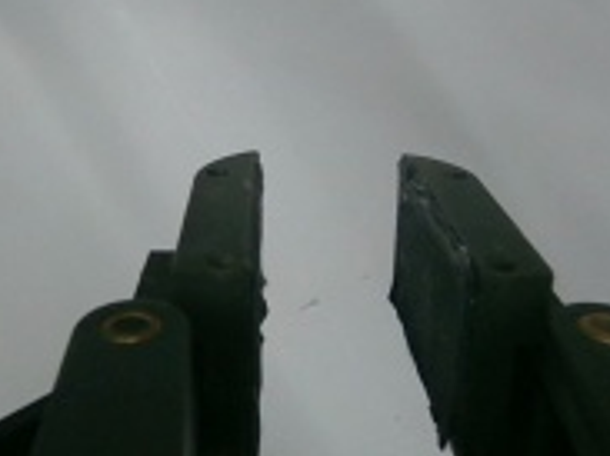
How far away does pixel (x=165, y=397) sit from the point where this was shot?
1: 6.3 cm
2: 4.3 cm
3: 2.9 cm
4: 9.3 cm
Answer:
1
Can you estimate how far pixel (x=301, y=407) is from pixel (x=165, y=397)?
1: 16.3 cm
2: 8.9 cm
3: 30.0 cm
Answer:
1
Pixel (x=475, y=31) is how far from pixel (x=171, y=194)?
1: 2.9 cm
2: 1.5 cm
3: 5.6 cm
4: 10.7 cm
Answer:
4
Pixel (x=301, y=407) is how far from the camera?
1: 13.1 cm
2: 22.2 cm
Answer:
2
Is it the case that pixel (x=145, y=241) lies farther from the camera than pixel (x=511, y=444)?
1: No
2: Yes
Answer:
2
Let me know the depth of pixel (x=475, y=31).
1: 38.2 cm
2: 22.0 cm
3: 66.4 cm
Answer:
2
